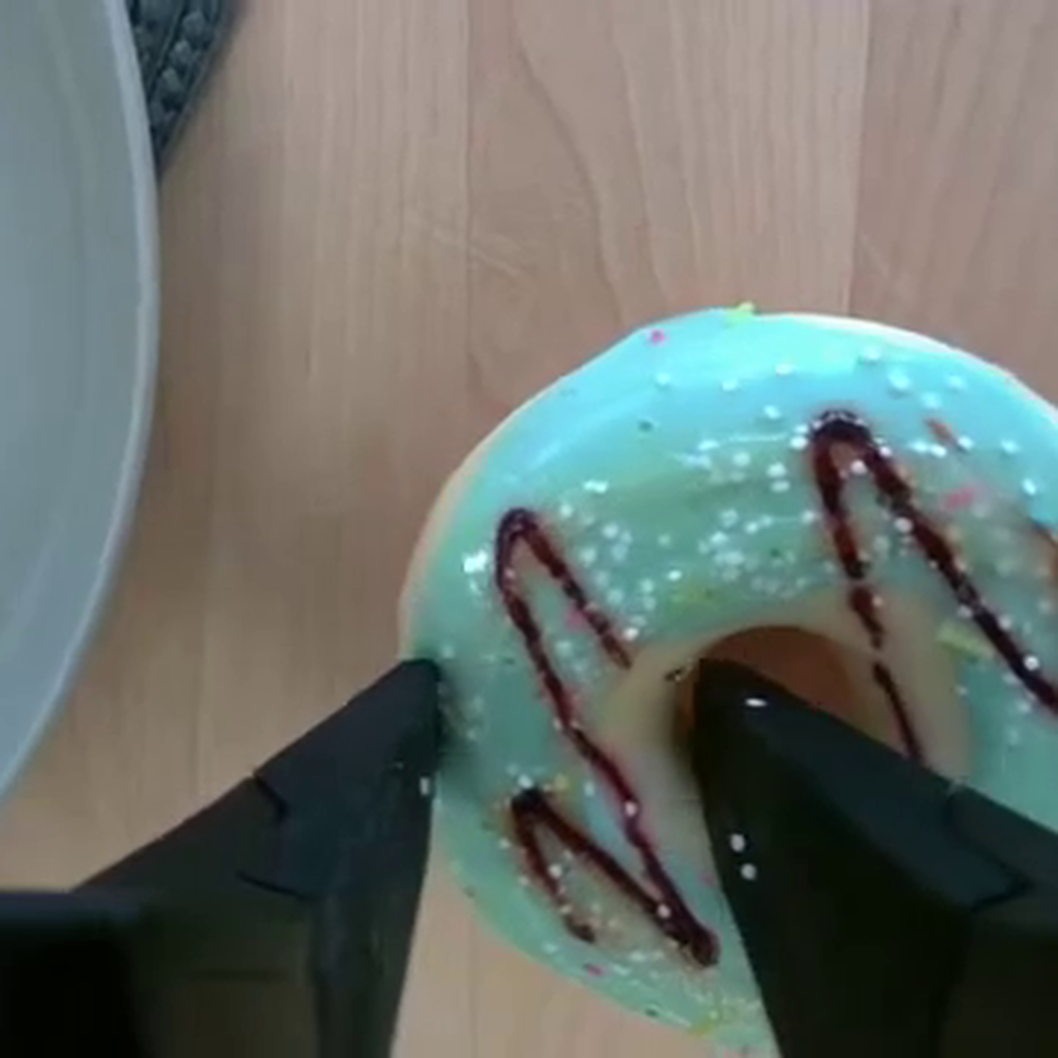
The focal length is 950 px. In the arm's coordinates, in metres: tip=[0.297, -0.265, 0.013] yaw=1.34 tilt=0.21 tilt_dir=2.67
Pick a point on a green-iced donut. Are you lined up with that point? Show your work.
Green-iced donut: pixel (812, 662)
Going straight down, the gripper lands at: (537, 704)
Error right in the picture ≈ 0.025 m
Error up in the picture ≈ 0.009 m
Picture right, in the arm's axes = (cos(yaw), sin(yaw)) = (cos(1.34), sin(1.34)) = (0.229, 0.973)
Picture up, in the arm's axes = (-sin(yaw), cos(yaw)) = (-0.973, 0.229)
Move = error right × picture right + error up × picture up = 0.025 × (0.229, 0.973) + 0.009 × (-0.973, 0.229) = (-0.003, 0.026) m
New position = tip + move = (0.297, -0.265) + (-0.003, 0.026) = (0.294, -0.239) m
Length of the move = √((-0.003)² + 0.026²) = 0.026 m
Lined up (within 0.02 m)? 0.026 ≥ 0.02, so no
